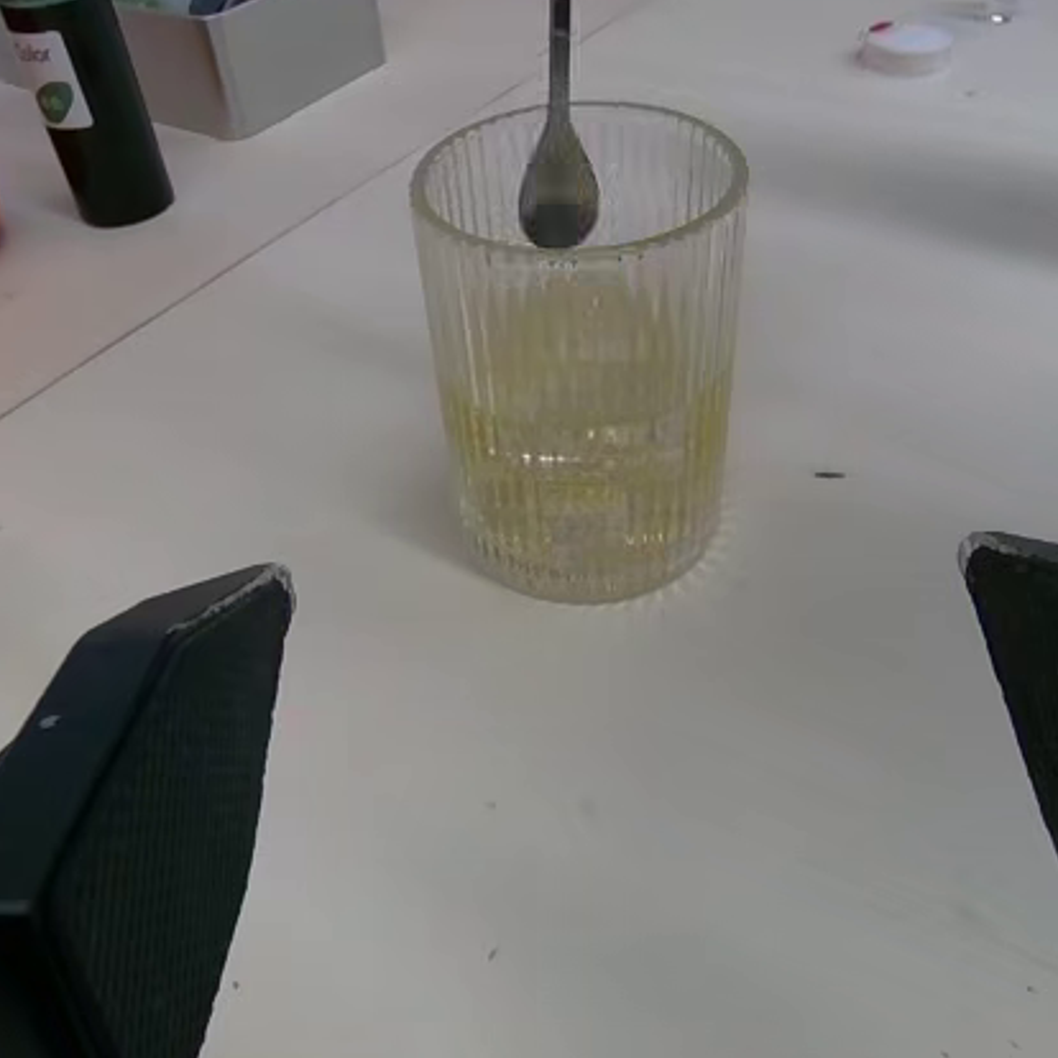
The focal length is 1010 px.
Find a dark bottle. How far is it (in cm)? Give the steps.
Pixel: (85, 70)
Endpoints: (24, 67), (119, 29)
Size in the image = sqrt((119 - 24)**2 + (67 - 29)**2) = 102 px
Real size ~ 3.6 cm
Depth = focal length * real size / size in the image = 1010 * 3.6 / 102 = 35.6 cm
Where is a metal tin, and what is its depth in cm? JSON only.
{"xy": [244, 31], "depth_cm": 43.2}
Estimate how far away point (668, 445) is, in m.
0.214
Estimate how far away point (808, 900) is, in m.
0.183
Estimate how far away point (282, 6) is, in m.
0.444
